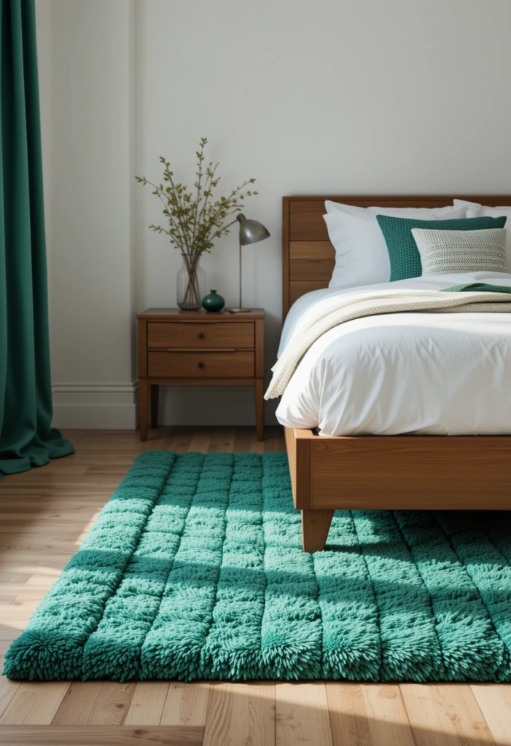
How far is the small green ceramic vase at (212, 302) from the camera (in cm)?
344.7
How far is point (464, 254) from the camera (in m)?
3.018
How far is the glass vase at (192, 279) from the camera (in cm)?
357.0
